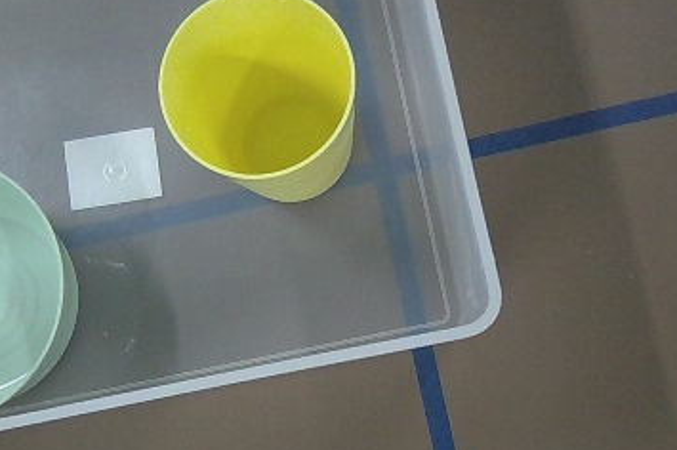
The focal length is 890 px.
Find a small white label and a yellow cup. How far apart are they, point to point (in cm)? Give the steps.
Small white label: pixel (111, 166), depth ≈ 42.7 cm
Yellow cup: pixel (260, 65), depth ≈ 39.4 cm
Gap across the image ≈ 8.6 cm
Depth gap = 42.7 - 39.4 = 3.3 cm
Straight-line distance = √(gap across the image² + depth gap²) = √(8.6² + 3.3²) = 9.2 cm
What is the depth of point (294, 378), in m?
0.411
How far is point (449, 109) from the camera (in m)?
0.319
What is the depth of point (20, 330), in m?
0.420
